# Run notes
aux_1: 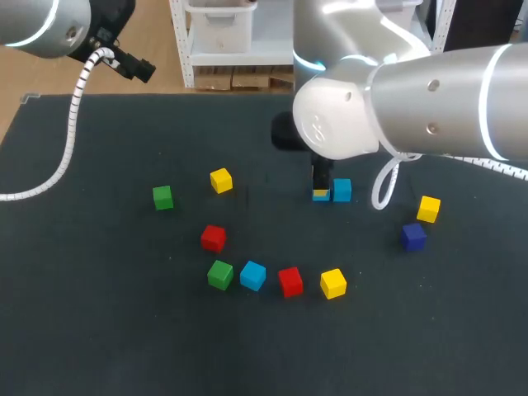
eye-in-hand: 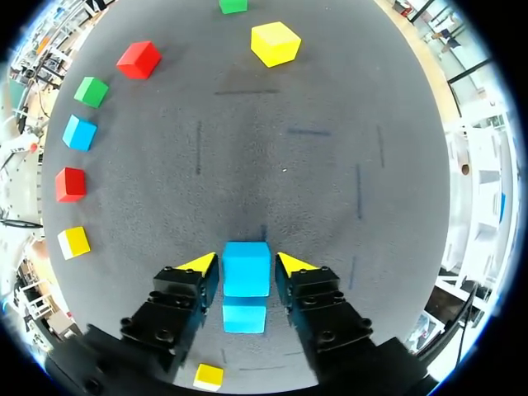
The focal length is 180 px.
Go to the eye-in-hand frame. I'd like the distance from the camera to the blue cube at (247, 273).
3.8 inches
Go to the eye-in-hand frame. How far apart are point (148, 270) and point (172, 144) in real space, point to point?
4.5 inches
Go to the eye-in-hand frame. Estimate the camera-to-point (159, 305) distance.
2.2 inches
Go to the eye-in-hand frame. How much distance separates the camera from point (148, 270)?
5.0 inches
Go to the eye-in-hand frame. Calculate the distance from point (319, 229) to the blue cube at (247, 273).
2.6 inches
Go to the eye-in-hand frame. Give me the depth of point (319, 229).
5.0 inches
